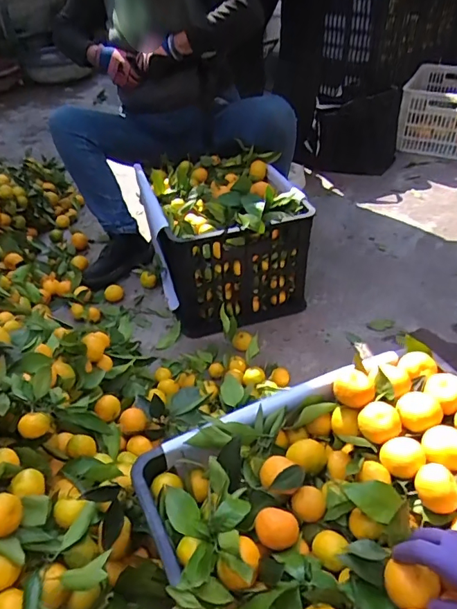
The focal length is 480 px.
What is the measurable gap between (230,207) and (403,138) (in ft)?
5.206

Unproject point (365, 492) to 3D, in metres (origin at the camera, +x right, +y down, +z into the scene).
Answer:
(0.166, 0.227, 0.573)

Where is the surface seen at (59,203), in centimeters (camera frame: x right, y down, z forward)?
(-74.2, -44.6, 209.2)

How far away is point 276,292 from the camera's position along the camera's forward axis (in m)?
1.336

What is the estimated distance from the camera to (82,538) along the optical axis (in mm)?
634

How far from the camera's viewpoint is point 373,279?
1.557m

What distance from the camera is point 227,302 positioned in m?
1.306

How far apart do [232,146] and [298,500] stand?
4.700 ft

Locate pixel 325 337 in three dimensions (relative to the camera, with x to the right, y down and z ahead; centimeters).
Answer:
(26.3, 8.9, 128.3)

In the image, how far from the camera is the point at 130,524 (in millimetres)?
685

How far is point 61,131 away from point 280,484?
1.391m

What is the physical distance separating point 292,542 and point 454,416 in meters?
0.300

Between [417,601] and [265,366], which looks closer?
[417,601]

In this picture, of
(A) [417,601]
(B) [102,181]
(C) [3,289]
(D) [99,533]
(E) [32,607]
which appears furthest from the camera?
(B) [102,181]

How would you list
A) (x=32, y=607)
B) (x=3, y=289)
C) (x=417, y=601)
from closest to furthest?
(x=417, y=601) → (x=32, y=607) → (x=3, y=289)

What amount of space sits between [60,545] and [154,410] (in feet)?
1.030

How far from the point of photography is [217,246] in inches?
46.87

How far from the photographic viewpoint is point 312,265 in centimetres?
158.9

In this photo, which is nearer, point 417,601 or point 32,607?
point 417,601

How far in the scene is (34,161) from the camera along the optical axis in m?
2.520

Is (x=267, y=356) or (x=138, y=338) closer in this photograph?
(x=267, y=356)

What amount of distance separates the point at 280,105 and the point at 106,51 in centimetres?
61.4

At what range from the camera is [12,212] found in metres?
1.805
